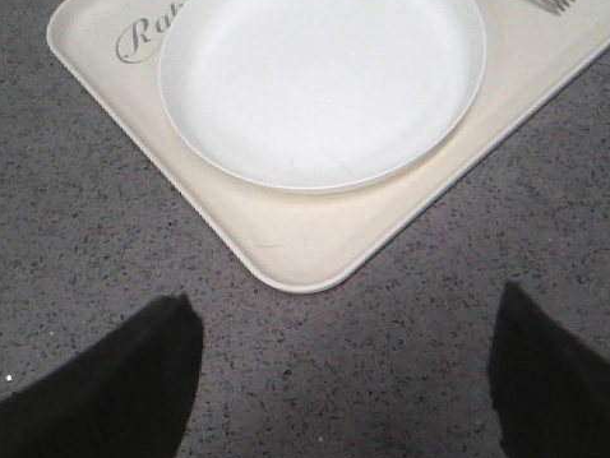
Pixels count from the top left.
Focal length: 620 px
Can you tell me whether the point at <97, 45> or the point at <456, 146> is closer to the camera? The point at <456, 146>.
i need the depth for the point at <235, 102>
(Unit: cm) 36.2 cm.
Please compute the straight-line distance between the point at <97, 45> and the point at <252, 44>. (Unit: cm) 10.1 cm.
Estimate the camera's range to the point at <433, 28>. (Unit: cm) 36.3 cm.
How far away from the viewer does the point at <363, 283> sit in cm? 30.3 cm.
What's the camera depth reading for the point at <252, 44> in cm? 37.9 cm.
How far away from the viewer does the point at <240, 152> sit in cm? 34.4 cm.
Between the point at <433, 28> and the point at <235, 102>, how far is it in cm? 12.5 cm.
